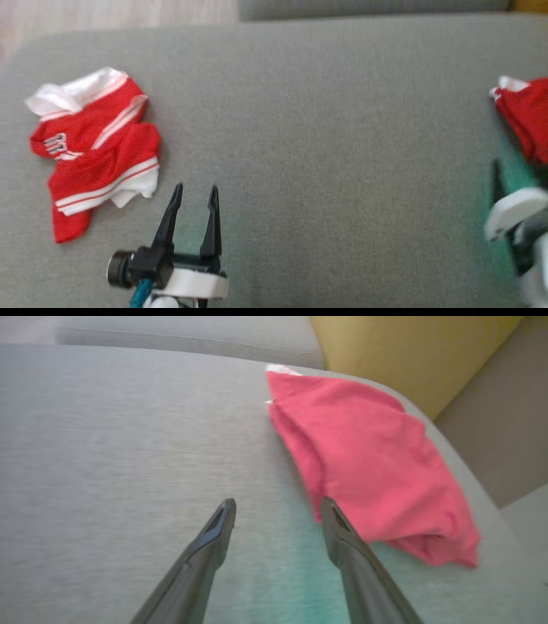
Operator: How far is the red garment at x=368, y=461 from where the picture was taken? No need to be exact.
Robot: about 14 cm
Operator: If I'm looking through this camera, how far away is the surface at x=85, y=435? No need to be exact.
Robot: about 16 cm
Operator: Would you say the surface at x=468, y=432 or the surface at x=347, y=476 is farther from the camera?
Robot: the surface at x=468, y=432
